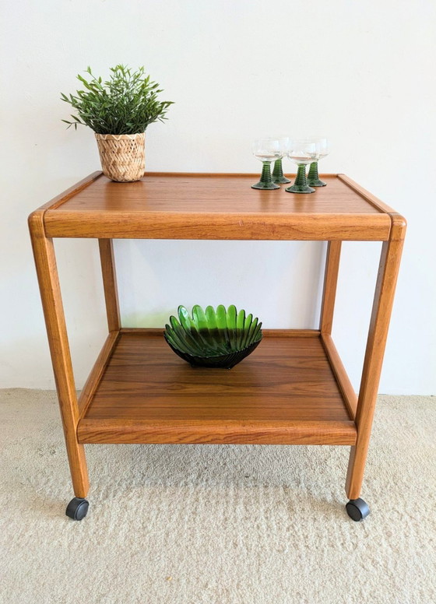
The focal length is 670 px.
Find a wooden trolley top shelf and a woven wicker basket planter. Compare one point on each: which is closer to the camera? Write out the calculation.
Wooden trolley top shelf: pixel (214, 209), depth ≈ 111.7 cm
Woven wicker basket planter: pixel (122, 156), depth ≈ 127.1 cm
Comparison: 111.7 < 127.1
Closer: wooden trolley top shelf
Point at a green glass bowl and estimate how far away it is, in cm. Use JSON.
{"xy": [213, 335], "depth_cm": 146.4}
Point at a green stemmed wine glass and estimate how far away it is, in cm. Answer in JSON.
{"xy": [301, 160], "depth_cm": 123.8}
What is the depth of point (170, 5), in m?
1.314
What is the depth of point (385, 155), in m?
1.420
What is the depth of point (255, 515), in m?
1.295
